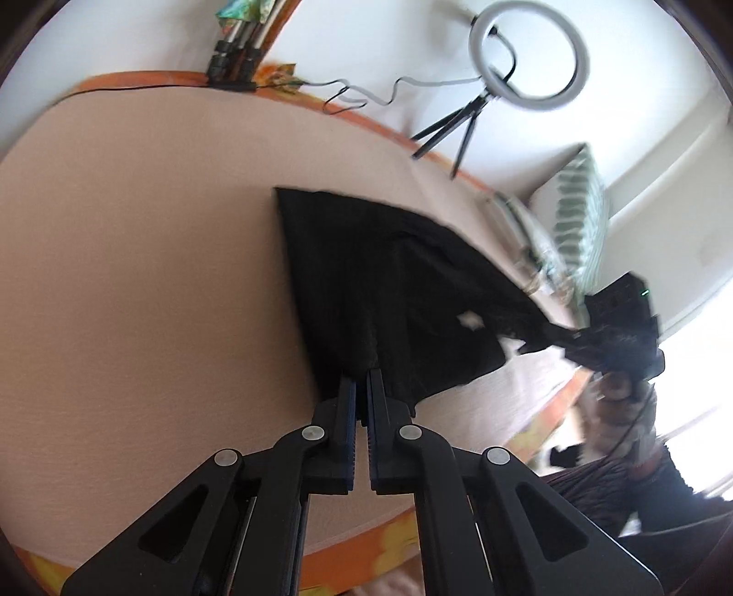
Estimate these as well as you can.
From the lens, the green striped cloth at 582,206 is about 0.705 meters away.
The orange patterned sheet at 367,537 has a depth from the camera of 0.127 meters.
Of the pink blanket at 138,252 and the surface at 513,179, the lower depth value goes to the pink blanket at 138,252.
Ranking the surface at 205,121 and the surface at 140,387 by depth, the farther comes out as the surface at 205,121.
